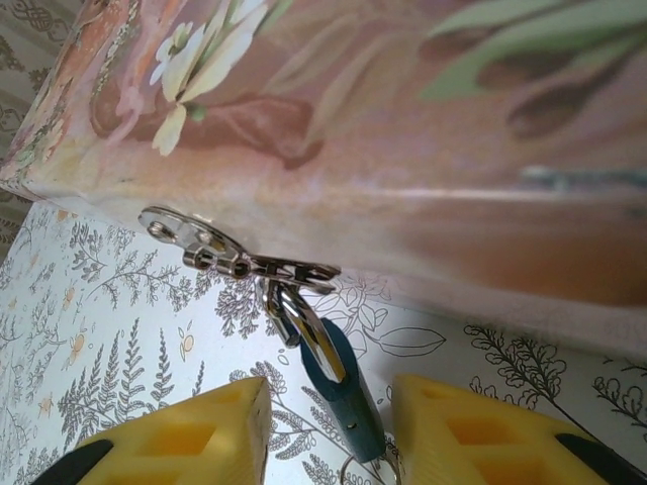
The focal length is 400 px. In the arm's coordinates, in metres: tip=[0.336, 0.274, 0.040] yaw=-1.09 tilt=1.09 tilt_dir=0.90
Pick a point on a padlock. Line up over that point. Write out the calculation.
Padlock: pixel (344, 389)
Spot straight below the gripper: (331, 392)
Error right in the image ≈ 0.010 m
Error up in the image ≈ -0.001 m
Image right, in the arm's axes = (cos(yaw), sin(yaw)) = (cos(-1.09), sin(-1.09)) = (0.462, -0.887)
Image up, in the arm's axes = (-sin(yaw), cos(yaw)) = (0.887, 0.462)
Move = error right * image right + error up * image up = 0.010 * (0.462, -0.887) + (-0.001) * (0.887, 0.462) = (0.004, -0.009) m
Target = tip + move = (0.336, 0.274) + (0.004, -0.009) = (0.340, 0.265) m
Length of the move = sqrt(0.004^2 + (-0.009)^2) = 0.010 m
Lined up before moving (within 0.02 m)? 0.010 < 0.02, so yes
